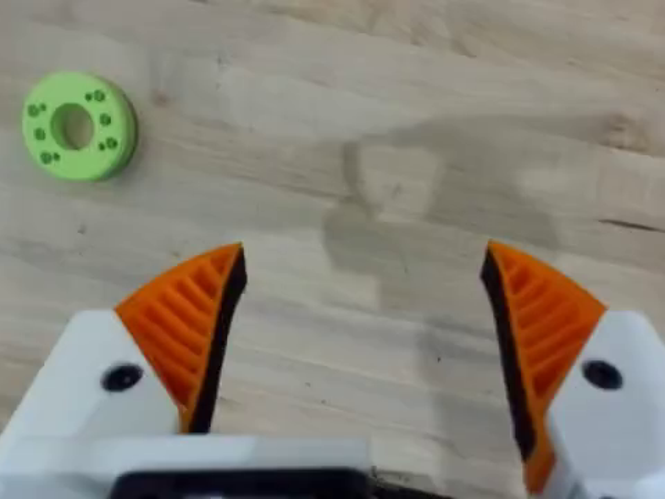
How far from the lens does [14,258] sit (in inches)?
18.63

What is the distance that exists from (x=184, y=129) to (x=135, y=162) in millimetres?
54

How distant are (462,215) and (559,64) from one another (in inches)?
5.66

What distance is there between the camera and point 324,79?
421 millimetres

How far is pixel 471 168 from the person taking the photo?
0.422 m

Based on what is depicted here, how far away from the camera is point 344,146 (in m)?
0.429

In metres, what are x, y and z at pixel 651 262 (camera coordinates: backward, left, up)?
(-0.421, -0.271, -0.011)

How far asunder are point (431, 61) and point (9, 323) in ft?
1.475

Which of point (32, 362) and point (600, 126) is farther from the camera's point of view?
point (32, 362)

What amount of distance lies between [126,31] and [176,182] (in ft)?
0.432

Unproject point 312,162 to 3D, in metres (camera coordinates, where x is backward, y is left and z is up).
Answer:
(-0.433, 0.017, 0.074)

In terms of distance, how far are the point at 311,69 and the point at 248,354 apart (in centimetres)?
25.7

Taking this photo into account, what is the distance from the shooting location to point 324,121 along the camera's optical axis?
0.427 meters

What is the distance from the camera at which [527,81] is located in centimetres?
40.6

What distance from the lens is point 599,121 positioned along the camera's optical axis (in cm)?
40.6

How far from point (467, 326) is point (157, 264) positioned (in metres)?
0.282

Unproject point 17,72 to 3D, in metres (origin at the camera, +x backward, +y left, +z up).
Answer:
(-0.444, 0.272, 0.153)

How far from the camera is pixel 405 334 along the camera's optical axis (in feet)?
1.480

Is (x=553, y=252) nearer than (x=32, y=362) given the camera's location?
Yes

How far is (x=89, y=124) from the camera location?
44.2 centimetres

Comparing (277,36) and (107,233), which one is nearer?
(277,36)
